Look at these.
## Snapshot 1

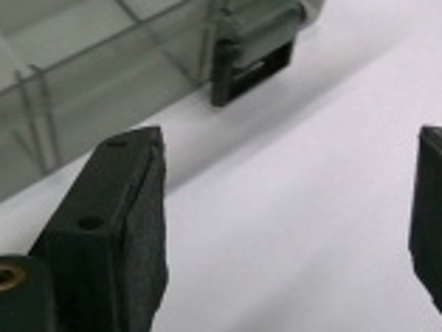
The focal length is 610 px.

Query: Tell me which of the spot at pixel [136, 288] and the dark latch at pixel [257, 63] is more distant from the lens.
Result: The dark latch at pixel [257, 63]
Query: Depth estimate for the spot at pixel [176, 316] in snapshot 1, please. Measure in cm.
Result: 14 cm
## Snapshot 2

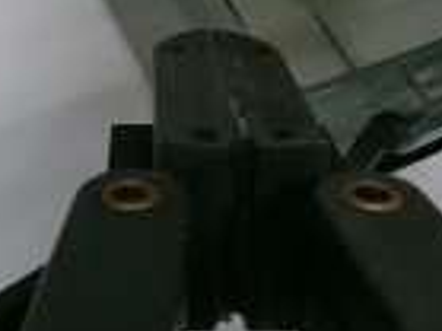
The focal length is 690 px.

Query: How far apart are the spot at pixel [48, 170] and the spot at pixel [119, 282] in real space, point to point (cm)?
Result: 7 cm
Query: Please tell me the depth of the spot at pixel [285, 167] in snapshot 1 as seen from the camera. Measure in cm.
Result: 17 cm
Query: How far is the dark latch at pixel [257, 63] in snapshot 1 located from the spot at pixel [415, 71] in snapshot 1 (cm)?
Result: 6 cm
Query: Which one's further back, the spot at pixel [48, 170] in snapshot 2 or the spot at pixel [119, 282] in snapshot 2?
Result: The spot at pixel [48, 170] in snapshot 2
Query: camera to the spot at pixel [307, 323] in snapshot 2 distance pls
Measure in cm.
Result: 9 cm
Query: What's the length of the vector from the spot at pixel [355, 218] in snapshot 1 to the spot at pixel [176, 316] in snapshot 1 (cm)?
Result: 5 cm
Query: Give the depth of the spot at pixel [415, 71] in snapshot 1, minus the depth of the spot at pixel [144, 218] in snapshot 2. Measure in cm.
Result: 12 cm
